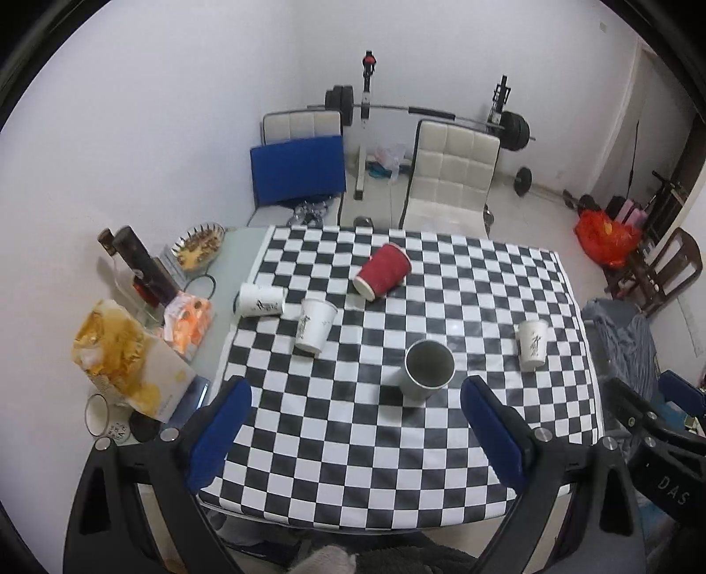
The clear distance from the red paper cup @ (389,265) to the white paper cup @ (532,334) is 0.276 m.
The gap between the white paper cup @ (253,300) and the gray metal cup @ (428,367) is 0.256 m.
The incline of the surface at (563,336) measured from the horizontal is 0 degrees.
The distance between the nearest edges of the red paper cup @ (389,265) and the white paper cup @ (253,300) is 0.142 m.
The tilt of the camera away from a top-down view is 36 degrees.
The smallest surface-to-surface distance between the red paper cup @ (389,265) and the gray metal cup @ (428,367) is 0.146 m.
